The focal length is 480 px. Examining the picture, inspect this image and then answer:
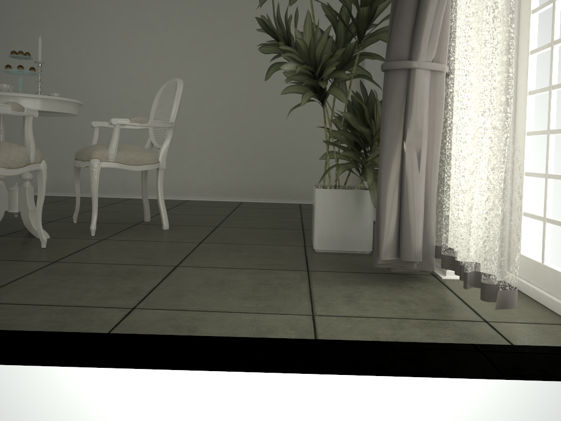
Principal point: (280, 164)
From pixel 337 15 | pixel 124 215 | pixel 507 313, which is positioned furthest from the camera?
pixel 124 215

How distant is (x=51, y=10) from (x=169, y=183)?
2.27m

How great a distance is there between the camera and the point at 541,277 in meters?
1.88

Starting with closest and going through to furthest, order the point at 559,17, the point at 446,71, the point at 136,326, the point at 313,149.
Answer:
the point at 136,326 → the point at 559,17 → the point at 446,71 → the point at 313,149

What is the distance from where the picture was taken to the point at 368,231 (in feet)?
8.80

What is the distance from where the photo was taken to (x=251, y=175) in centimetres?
524

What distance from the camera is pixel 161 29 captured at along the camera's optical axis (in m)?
5.22

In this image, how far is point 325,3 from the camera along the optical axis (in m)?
5.16

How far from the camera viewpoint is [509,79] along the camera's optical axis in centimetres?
155

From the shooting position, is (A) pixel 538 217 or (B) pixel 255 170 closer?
(A) pixel 538 217

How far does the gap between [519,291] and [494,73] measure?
1.00 m

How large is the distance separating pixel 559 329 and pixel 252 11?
439 cm

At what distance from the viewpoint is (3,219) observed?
3536mm

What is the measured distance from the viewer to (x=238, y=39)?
520cm

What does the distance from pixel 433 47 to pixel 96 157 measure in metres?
2.07

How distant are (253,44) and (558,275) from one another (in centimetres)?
405

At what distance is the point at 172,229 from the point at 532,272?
86.8 inches

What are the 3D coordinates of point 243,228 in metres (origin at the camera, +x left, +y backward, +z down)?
(0.26, -3.42, 0.45)

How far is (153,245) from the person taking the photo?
275 centimetres

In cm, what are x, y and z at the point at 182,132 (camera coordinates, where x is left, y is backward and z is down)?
(107, -524, -34)

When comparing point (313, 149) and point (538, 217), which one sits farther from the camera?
point (313, 149)

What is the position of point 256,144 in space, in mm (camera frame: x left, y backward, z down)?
(263, -5223, -219)

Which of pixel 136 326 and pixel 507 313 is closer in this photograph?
pixel 136 326
